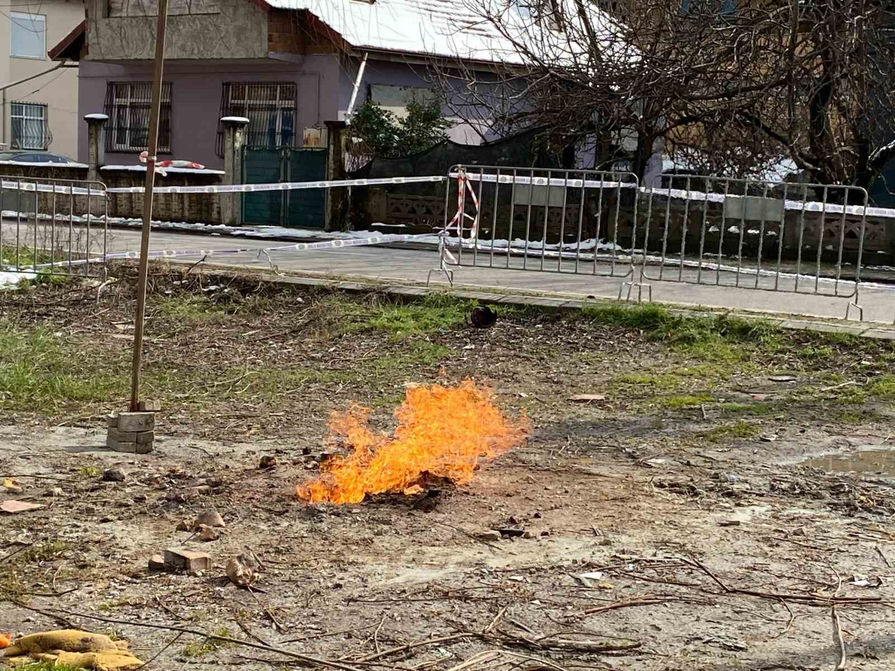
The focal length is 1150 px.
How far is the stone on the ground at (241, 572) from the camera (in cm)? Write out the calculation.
Opposite edges: (242, 552), (242, 588)
Actual span ≈ 13.1 cm
Span in the image = 588 - 552 = 36 px
Depth = focal length × actual span / span in the image = 1150 × 13.1 / 36 = 418.5 cm
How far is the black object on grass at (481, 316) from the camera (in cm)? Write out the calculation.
Opposite edges: (469, 316), (497, 316)
Actual span ≈ 26.1 cm
Span in the image = 497 - 469 = 28 px
Depth = focal length × actual span / span in the image = 1150 × 26.1 / 28 = 1072.0 cm
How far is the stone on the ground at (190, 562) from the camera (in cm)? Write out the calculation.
Opposite edges: (163, 558), (211, 565)
Actual span ≈ 18.6 cm
Span in the image = √((211 - 163)² + (565 - 558)²) = 49 px
Depth = focal length × actual span / span in the image = 1150 × 18.6 / 49 = 436.5 cm
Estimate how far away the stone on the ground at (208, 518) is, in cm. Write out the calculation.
Opposite edges: (196, 519), (224, 523)
Actual span ≈ 12.2 cm
Span in the image = √((224 - 196)² + (523 - 519)²) = 28 px
Depth = focal length × actual span / span in the image = 1150 × 12.2 / 28 = 501.1 cm
